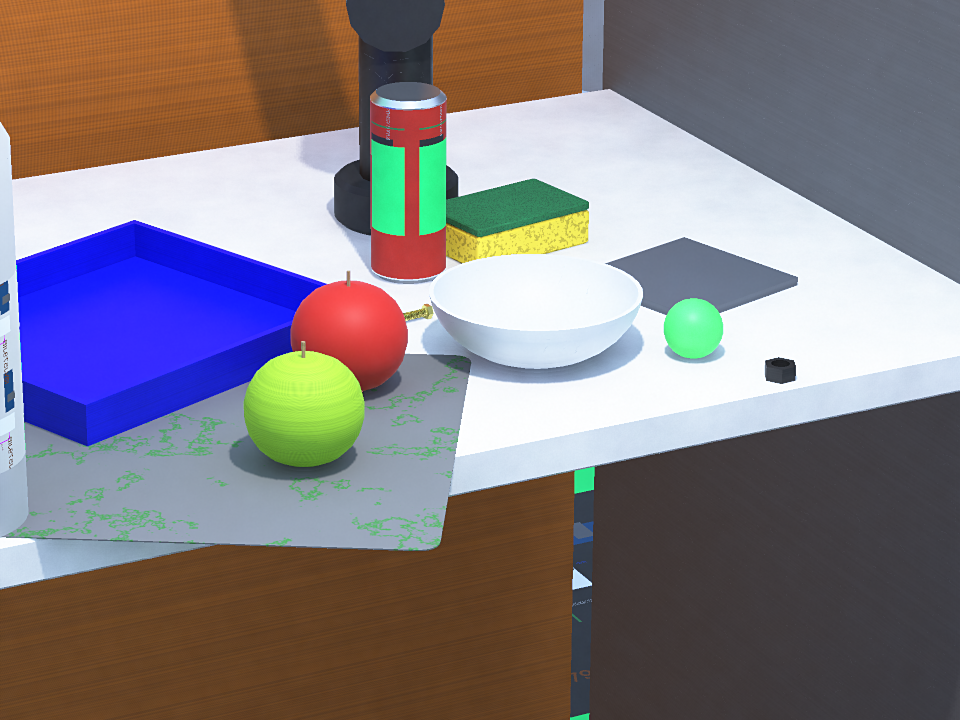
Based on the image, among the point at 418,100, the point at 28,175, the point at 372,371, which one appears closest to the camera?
the point at 372,371

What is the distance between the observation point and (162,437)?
81.85 inches

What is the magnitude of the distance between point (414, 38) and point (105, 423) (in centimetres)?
44.1

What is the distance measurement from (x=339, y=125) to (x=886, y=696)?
0.66 m

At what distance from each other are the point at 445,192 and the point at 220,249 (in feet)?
0.53

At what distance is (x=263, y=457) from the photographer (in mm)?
2051

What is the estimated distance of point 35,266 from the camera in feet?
7.54

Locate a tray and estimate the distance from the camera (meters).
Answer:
(144,327), 2.243 meters

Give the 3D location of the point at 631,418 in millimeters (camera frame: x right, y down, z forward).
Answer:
(96, 37, 2115)

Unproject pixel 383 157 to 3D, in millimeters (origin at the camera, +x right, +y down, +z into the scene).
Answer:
(-67, -140, 2299)

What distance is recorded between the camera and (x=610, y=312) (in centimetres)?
223.2

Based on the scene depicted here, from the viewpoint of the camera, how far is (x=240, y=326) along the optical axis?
224.6 centimetres

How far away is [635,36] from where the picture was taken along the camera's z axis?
269.9 cm

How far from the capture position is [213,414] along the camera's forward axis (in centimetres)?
211.3

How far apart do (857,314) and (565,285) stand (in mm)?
204

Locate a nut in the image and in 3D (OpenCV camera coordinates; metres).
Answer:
(780, 370), at (0.196, 0.007, 2.164)

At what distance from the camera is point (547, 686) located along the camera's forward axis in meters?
3.05

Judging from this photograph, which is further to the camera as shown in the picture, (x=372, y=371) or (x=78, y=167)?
(x=78, y=167)

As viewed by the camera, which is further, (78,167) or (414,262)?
(78,167)
